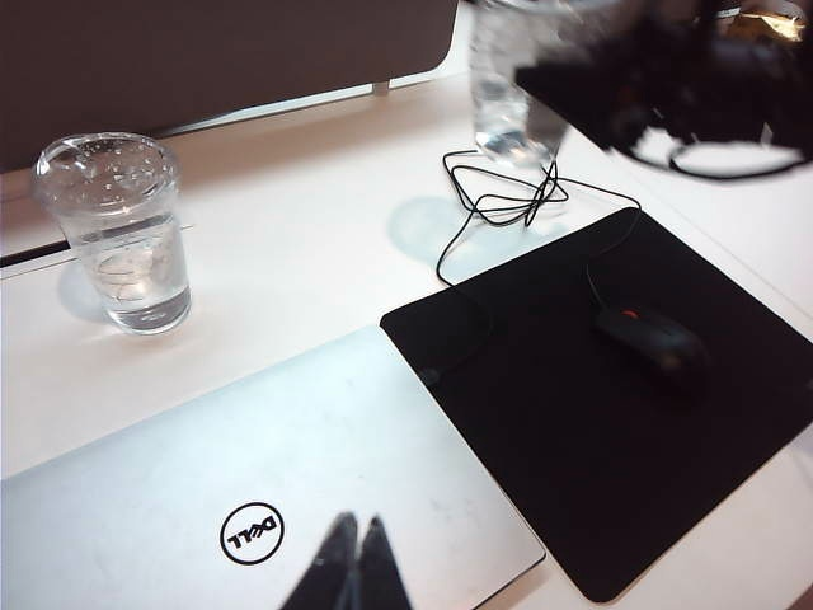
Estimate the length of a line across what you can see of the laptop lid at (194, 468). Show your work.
Real size ≈ 31.2 cm
Edges: (32, 468), (483, 468)
Apparent size = 483 - 32 = 451 px
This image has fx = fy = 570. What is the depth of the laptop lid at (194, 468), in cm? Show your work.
Depth = focal length × real size / apparent size = 570 × 31.2 / 451 = 39.4 cm
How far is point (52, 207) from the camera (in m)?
0.38
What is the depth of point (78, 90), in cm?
57.2
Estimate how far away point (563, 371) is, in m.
0.51
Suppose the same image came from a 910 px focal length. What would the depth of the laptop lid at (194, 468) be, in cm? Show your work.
Depth = focal length × real size / apparent size = 910 × 31.2 / 451 = 63.0 cm
